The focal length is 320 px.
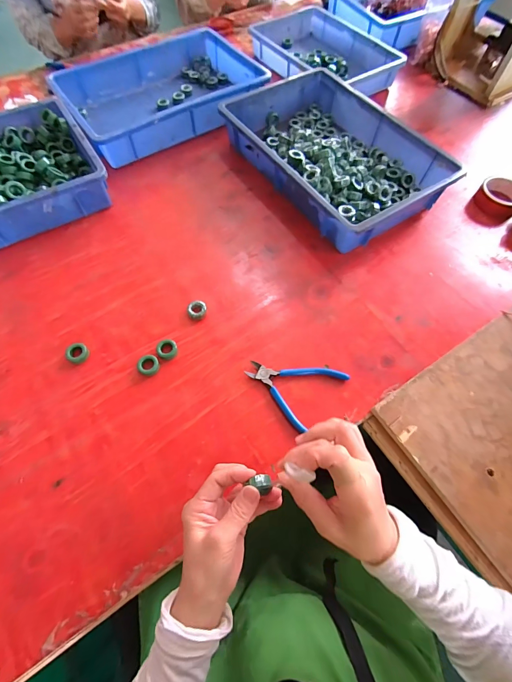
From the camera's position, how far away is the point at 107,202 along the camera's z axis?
62.6cm

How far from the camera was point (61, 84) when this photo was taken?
0.735 metres

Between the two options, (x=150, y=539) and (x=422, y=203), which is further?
(x=422, y=203)

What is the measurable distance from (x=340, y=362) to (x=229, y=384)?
0.177 metres

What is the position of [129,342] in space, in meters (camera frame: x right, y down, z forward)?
(-0.202, 0.002, 0.506)

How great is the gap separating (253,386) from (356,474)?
0.232 meters

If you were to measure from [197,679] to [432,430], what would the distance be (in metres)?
0.383

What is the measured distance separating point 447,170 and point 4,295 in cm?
84.2

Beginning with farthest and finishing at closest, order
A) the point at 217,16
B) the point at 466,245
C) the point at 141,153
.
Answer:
the point at 217,16
the point at 141,153
the point at 466,245

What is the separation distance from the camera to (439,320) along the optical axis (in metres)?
0.537

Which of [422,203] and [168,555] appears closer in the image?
[168,555]

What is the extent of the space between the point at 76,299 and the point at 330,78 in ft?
2.400

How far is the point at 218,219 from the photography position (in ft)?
2.075

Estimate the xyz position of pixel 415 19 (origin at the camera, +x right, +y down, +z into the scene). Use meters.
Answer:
(0.443, -0.894, 0.881)

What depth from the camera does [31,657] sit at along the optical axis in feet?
1.112

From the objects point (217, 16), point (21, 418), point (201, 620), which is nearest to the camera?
point (201, 620)

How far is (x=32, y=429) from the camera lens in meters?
0.444

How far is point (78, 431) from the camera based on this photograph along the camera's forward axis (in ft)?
1.457

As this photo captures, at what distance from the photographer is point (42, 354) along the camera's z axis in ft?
1.617

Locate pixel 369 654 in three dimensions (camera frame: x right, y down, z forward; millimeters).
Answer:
(142, 391, 396)

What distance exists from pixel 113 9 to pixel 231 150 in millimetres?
605

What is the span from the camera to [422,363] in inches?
19.54

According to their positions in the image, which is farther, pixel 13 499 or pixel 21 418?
pixel 21 418
